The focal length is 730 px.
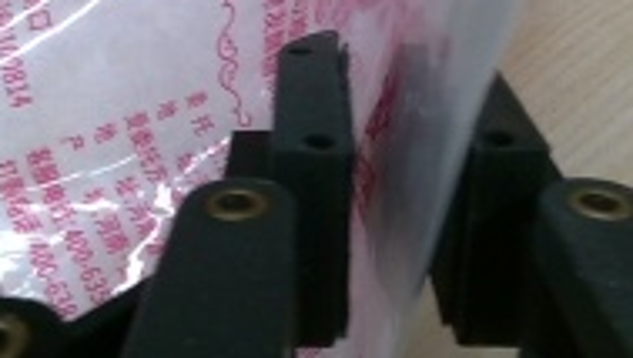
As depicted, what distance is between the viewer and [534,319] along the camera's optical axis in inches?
2.94

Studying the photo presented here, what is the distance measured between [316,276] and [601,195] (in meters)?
0.032

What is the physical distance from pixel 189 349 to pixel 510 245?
0.040 m

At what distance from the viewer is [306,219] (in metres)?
0.081

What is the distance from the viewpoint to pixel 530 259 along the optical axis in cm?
7.5

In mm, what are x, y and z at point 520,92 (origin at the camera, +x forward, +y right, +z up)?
(139, 39, 17)

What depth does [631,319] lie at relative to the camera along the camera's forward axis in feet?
0.193

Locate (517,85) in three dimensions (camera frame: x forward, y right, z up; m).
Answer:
(0.139, 0.039, 0.018)

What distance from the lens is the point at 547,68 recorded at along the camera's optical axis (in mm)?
140

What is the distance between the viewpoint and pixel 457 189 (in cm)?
8.4

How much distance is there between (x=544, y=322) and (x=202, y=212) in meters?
0.035

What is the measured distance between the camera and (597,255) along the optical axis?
66 millimetres

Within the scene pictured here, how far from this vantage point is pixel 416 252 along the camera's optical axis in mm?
88
